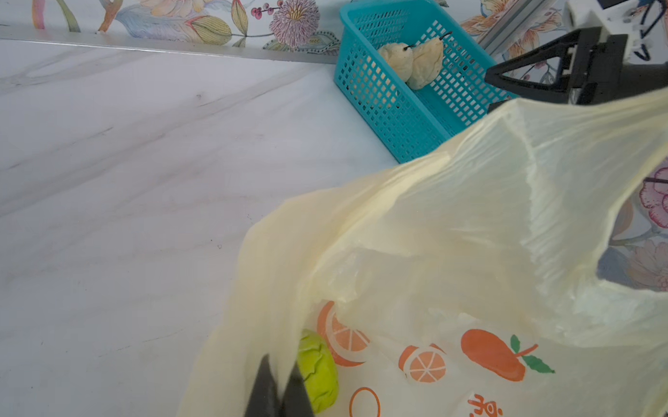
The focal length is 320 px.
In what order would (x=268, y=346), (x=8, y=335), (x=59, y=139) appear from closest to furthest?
(x=268, y=346) → (x=8, y=335) → (x=59, y=139)

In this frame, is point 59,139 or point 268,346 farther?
point 59,139

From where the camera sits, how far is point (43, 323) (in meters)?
0.231

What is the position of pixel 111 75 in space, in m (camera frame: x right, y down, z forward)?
(-0.273, -0.153, 0.348)

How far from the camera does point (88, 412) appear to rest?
0.226 m

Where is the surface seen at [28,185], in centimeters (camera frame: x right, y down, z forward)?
(-28.9, -2.0, 26.1)

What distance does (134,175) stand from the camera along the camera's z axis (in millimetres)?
314

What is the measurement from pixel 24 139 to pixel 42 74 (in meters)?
0.087

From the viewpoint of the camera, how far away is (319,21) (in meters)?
0.542

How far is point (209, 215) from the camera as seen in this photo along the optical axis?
33.8cm

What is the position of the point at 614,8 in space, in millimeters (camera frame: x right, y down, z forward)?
(256, -177, 341)

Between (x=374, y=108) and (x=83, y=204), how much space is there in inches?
15.33

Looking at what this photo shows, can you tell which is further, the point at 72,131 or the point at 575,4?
the point at 575,4

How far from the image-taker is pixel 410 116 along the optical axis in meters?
0.443

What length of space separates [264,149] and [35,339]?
291 mm

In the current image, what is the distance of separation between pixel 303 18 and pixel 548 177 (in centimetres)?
49.1

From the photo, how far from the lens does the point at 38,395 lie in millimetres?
214

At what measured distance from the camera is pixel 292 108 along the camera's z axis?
0.468m

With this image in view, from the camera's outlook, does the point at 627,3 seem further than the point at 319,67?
No

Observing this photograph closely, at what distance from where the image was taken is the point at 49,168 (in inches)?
10.85

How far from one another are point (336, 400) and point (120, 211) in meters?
0.263

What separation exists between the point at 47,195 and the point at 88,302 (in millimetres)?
107

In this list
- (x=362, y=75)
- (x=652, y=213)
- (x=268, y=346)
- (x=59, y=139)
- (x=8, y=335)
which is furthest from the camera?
(x=652, y=213)
